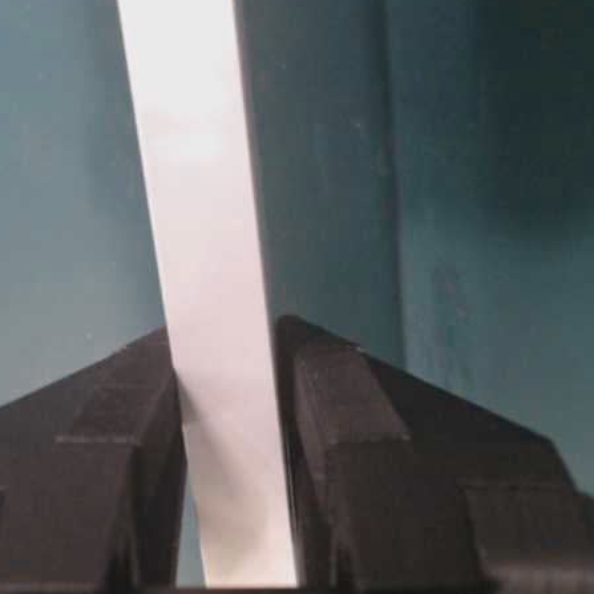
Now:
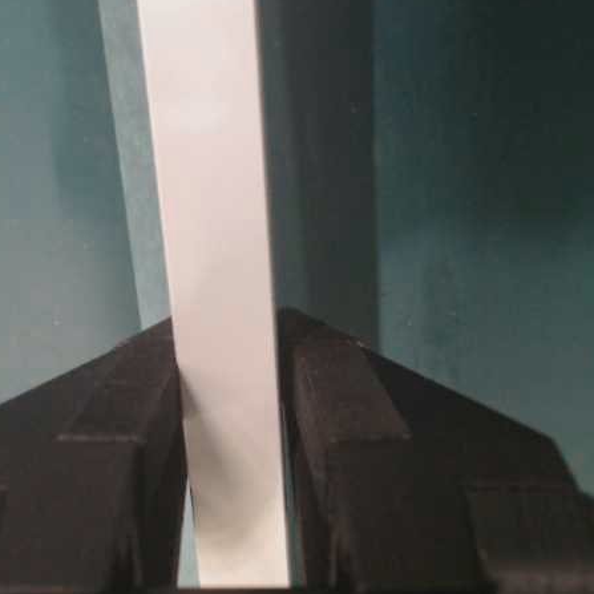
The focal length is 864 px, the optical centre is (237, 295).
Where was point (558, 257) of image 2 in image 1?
[559, 257]
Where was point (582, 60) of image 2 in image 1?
[565, 69]
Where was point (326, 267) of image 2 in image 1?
[340, 274]
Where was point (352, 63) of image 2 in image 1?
[355, 80]
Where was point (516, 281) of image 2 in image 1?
[521, 282]
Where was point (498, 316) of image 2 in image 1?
[507, 318]
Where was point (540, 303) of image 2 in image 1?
[545, 303]
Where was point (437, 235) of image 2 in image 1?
[443, 240]
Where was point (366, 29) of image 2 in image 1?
[365, 49]
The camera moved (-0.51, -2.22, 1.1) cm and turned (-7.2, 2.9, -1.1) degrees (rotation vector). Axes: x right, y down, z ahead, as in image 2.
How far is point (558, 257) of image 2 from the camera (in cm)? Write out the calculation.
Match in image 1: (559, 257)
Lens distortion: small
Corrected for the turn = (559, 257) rotated by (7.2, -2.9, 1.1) degrees = (516, 154)
Shift in y = 154 − 257 = -103 px
Pixels from centre = 154 − 295 = -141 px
Depth = (focal length × move down − pixels from centre × move ahead) ÷ shift = (864 × (-2.22) − (-141) × 1.1) ÷ (-103) = (-1918.08 − (-155.1)) ÷ (-103) = -1762.98 ÷ (-103) = 17.1 cm
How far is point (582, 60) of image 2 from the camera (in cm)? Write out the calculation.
Match in image 1: (565, 69)
Lens distortion: small
Corrected for the turn = (565, 69) rotated by (7.2, -2.9, 1.1) degrees = (534, -40)
Shift in y = -40 − 60 = -100 px
Pixels from centre = -40 − 295 = -335 px
Depth = (focal length × move down − pixels from centre × move ahead) ÷ shift = (864 × (-2.22) − (-335) × 1.1) ÷ (-100) = (-1918.08 − (-368.5)) ÷ (-100) = -1549.58 ÷ (-100) = 15.5 cm
